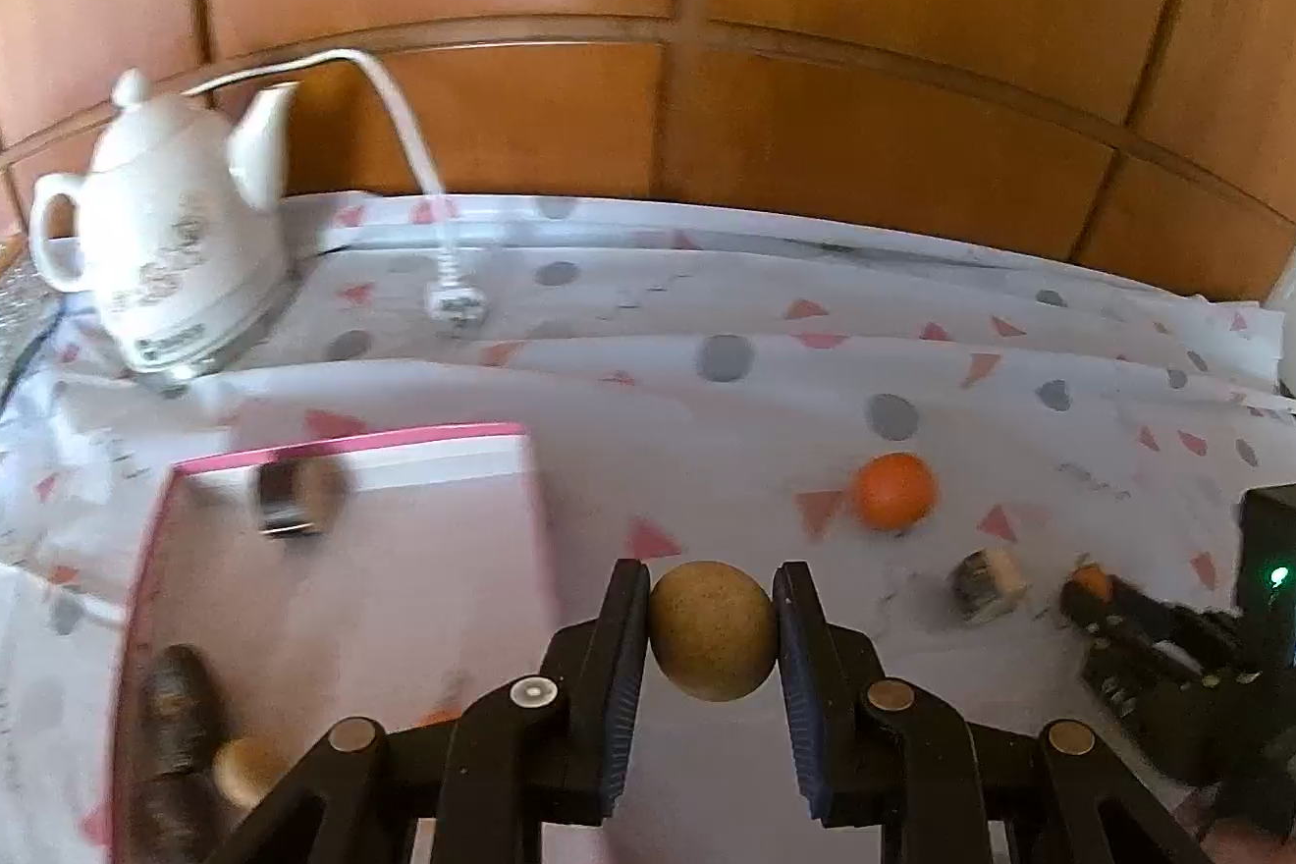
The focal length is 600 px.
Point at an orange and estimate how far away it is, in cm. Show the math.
Position in the image: (895, 489)
Opposite edges: (855, 510), (931, 472)
Size in the image = √((931 - 855)² + (510 - 472)²) = 85 px
Physical size ≈ 4.0 cm
Distance = focal length · physical size / size in the image = 600 · 4.0 / 85 = 28.2 cm
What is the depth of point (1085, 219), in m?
0.454
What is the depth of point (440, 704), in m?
0.185
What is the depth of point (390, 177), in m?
0.391
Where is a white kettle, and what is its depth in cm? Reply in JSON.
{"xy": [213, 188], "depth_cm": 24.3}
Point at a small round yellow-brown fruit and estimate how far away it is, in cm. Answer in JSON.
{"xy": [710, 618], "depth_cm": 10.1}
